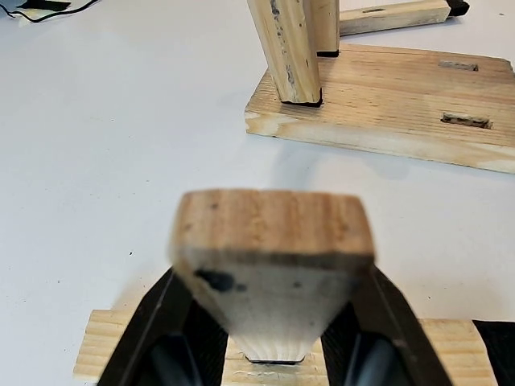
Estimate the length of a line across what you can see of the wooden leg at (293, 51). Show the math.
Actual size ~ 3.6 cm
Edge pixels: (265, 55), (314, 49)
Apparent size = sqrt((314 - 265)**2 + (55 - 49)**2) = 49 px
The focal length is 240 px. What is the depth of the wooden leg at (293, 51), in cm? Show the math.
Distance = focal length * actual size / apparent size = 240 * 3.6 / 49 = 17.6 cm
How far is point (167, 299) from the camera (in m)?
0.063
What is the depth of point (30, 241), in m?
0.172
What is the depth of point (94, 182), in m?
0.198
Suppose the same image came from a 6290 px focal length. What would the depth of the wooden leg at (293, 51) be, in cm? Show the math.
Distance = focal length * actual size / apparent size = 6290 * 3.6 / 49 = 462.1 cm
